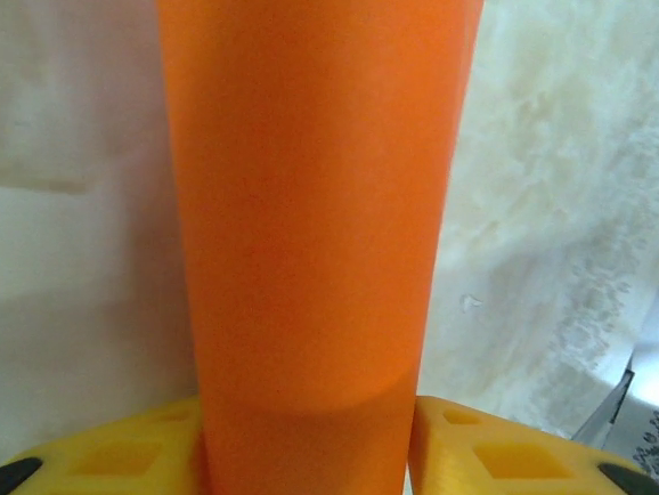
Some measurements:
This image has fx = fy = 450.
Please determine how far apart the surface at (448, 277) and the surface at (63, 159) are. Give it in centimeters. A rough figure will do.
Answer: 12 centimetres
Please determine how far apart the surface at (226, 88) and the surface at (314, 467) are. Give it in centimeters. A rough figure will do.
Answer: 5 centimetres
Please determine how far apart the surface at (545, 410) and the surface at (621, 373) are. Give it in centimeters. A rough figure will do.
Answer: 28 centimetres
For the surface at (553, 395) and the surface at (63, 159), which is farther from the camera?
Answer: the surface at (553, 395)
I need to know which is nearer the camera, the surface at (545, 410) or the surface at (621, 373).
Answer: the surface at (545, 410)
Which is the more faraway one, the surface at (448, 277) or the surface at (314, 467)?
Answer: the surface at (448, 277)
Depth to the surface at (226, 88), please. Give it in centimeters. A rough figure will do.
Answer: 5 centimetres
